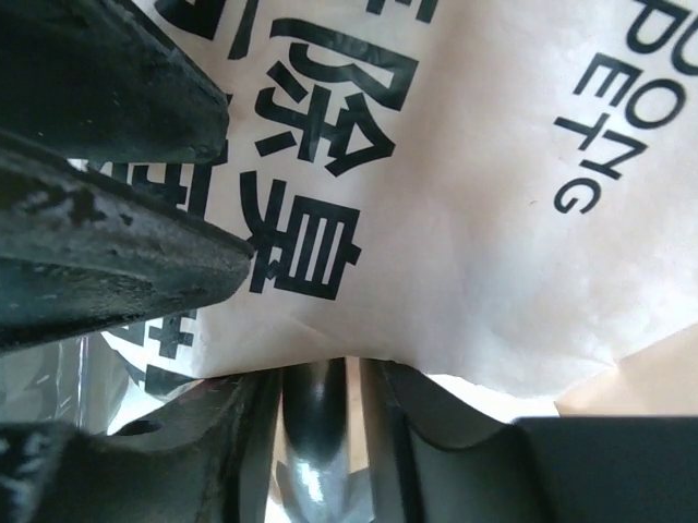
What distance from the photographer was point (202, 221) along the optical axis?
5.4 centimetres

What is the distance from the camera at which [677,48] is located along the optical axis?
0.079 meters

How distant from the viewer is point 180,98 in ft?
0.202

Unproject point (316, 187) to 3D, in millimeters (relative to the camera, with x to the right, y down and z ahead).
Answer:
(-6, -13, 83)

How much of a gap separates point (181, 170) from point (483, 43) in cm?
5.4

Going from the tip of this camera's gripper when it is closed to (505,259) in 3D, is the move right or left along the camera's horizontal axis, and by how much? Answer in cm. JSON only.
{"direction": "right", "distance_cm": 4.1}

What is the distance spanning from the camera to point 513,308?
0.339ft

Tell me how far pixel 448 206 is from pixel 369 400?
0.173 ft

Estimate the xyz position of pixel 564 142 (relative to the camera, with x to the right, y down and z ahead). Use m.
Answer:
(0.039, -0.022, 0.086)

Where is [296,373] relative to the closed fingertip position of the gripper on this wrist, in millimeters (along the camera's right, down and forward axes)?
(-3, 4, -43)

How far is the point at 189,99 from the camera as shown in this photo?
0.062m

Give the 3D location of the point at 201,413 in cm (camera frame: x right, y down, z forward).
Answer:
(-2.4, 2.5, 7.5)

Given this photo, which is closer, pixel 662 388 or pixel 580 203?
pixel 580 203

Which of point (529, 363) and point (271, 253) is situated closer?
point (271, 253)

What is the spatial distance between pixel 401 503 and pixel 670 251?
7.4 cm

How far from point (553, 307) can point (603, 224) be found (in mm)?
20

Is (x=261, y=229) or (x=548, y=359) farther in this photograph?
(x=548, y=359)

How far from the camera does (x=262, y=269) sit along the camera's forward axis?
89 mm

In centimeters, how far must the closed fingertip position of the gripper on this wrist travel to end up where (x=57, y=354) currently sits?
8.8

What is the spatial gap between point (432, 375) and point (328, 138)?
0.212 feet

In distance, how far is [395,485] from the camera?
0.080 metres

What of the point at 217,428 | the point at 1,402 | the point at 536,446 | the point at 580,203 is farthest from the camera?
the point at 1,402

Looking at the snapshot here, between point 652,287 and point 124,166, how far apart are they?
4.22 inches

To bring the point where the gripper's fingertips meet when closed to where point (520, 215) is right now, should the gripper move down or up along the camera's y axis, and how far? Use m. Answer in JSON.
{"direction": "up", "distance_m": 0.031}

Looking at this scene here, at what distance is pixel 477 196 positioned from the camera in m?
0.091

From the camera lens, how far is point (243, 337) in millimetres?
94

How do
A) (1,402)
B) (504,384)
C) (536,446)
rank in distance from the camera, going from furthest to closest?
(1,402) > (504,384) > (536,446)
